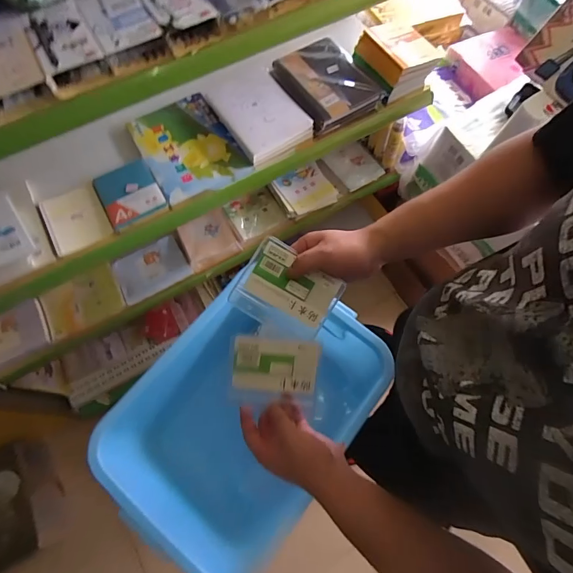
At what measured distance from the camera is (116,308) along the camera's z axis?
3.077ft

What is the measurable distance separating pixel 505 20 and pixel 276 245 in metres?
1.43

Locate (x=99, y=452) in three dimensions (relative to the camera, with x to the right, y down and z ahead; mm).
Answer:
(-305, 270, 601)

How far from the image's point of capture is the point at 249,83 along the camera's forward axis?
81.4 centimetres

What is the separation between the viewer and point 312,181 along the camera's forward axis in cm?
107.1

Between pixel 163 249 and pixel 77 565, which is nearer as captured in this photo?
pixel 163 249

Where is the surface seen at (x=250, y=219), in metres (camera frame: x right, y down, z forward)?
(-0.102, -0.190, 1.044)

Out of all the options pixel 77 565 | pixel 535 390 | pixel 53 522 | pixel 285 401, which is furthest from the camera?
pixel 77 565

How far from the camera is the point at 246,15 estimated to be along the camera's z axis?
49.1 cm

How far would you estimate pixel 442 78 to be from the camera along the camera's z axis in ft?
3.89

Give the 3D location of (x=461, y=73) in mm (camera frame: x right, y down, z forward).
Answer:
(562, -681, 1182)

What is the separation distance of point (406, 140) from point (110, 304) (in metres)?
0.87

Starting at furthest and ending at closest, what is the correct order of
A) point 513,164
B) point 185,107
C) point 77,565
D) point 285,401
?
point 77,565
point 185,107
point 285,401
point 513,164

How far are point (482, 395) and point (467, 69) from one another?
1268mm

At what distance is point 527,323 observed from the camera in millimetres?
248

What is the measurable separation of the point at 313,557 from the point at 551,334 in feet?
6.26

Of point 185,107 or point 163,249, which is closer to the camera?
point 185,107

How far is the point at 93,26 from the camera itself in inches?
18.41

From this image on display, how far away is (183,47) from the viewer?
1.581ft

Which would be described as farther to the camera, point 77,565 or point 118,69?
point 77,565

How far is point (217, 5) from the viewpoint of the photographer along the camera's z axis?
1.616 ft

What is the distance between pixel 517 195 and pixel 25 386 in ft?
4.04

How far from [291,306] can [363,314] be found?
100.1 cm
